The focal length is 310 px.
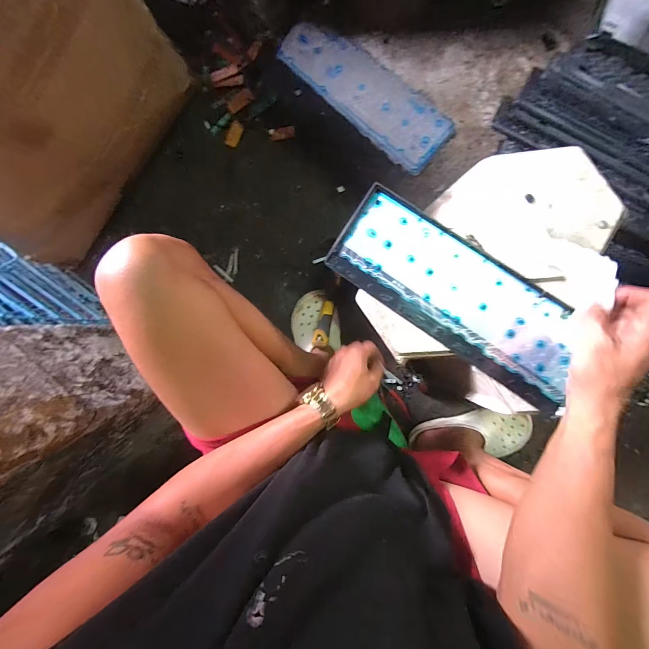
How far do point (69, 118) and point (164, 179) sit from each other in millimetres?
264

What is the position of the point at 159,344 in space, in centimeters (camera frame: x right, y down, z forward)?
(-18.6, 2.3, 35.2)

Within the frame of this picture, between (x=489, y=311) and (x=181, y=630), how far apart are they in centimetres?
47.1

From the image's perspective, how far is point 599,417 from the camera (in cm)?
30.8

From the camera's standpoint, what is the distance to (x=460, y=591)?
1.064 feet

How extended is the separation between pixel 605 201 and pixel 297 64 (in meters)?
0.672

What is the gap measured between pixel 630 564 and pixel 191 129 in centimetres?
104.1

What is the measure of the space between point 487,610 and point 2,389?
1.895ft

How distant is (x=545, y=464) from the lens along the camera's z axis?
1.110ft

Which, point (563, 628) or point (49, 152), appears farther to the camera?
point (49, 152)

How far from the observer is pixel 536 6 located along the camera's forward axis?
2.224 feet

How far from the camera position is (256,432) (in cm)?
39.3

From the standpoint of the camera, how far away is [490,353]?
0.462 m

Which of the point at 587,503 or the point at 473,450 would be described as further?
the point at 473,450

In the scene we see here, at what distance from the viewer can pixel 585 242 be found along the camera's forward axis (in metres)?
0.441

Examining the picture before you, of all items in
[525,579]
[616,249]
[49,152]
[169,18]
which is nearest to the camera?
[525,579]

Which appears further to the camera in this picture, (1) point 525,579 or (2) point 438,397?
(2) point 438,397

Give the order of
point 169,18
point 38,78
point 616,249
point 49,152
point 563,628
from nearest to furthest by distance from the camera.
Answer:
point 563,628
point 38,78
point 49,152
point 616,249
point 169,18

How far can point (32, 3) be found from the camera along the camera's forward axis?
1.166 ft

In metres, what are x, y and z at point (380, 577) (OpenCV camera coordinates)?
(0.049, 0.222, 0.273)

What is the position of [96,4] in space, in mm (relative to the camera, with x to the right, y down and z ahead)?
(-307, -431, 419)

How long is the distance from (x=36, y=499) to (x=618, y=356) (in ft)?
2.370

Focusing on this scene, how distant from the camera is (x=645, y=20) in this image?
0.581 metres
